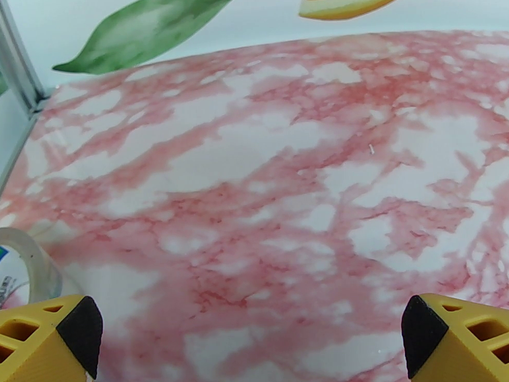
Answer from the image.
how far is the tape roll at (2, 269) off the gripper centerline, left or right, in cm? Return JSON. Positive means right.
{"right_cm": -15.5}
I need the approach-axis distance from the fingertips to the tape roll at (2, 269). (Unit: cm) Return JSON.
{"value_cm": 6.3}
